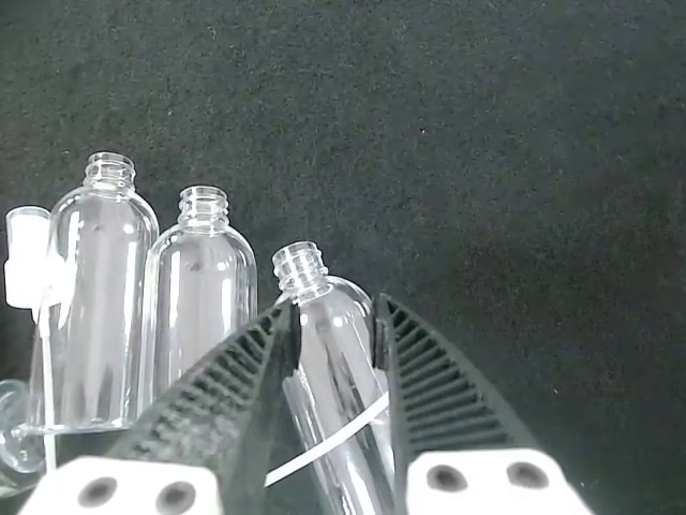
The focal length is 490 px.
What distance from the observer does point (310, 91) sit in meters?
0.222

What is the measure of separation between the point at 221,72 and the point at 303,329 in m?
0.137

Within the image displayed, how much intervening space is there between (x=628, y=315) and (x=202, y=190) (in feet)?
0.546

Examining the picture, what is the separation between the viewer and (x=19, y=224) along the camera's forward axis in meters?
0.207

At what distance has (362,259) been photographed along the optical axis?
0.198 metres

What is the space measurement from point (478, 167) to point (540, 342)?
0.244ft

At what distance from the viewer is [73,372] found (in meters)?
0.169

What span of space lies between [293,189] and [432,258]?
66 millimetres

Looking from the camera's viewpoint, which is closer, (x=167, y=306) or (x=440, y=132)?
(x=167, y=306)

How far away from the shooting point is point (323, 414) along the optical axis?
15.6cm

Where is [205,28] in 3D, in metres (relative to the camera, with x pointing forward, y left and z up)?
(0.239, 0.064, 0.109)

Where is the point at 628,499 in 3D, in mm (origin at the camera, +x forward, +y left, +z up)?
(166, -100, -85)

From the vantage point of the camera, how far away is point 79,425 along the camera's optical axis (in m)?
0.164

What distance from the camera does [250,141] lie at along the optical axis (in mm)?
218

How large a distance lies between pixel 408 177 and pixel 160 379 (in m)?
0.124

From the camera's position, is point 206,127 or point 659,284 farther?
point 206,127

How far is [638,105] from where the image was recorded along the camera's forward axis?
0.204 m

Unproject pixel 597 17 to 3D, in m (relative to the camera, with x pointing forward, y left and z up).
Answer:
(0.217, -0.117, 0.105)

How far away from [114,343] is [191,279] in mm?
36

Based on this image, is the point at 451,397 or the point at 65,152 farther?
the point at 65,152

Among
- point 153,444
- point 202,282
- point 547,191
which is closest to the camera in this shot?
point 153,444

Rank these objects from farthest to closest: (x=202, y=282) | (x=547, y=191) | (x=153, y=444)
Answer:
(x=547, y=191) → (x=202, y=282) → (x=153, y=444)

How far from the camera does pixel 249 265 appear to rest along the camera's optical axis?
0.176m
